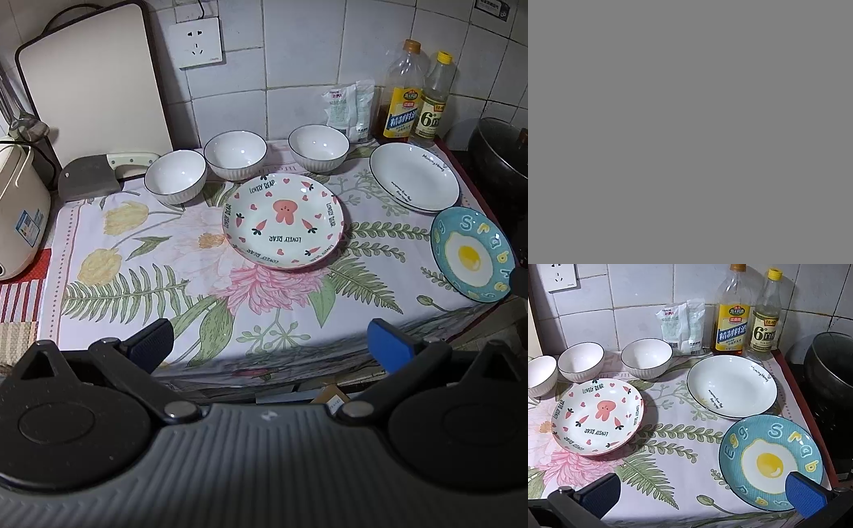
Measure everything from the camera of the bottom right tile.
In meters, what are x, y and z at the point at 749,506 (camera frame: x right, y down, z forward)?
(0.099, 0.186, 0.398)

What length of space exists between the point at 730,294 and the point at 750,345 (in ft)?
0.52

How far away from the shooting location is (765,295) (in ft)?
1.84

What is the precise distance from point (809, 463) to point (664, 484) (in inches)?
10.79

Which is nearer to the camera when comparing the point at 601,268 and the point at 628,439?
the point at 628,439

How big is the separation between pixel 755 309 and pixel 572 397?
1.537ft

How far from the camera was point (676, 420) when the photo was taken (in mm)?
521

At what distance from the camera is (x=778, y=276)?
0.52 metres

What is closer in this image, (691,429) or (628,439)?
(628,439)

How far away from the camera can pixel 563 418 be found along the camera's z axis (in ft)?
1.62

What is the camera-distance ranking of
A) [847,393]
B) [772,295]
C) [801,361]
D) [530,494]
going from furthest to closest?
1. [801,361]
2. [772,295]
3. [847,393]
4. [530,494]

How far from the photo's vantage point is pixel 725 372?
24.11 inches

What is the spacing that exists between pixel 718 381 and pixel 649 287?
27.7cm

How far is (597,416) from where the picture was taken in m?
0.52

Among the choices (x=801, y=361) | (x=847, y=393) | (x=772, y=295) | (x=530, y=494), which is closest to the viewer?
(x=530, y=494)

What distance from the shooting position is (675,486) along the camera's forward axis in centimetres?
41.9

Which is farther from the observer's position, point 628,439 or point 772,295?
point 772,295

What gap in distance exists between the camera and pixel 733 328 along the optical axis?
1.950ft

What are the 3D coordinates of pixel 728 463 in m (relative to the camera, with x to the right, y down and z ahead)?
(0.066, 0.117, 0.434)

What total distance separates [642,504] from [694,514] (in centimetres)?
8.8

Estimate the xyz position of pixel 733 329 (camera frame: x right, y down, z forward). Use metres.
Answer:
(0.102, -0.161, 0.596)

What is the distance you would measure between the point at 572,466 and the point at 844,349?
0.68 meters

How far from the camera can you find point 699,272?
0.55 meters
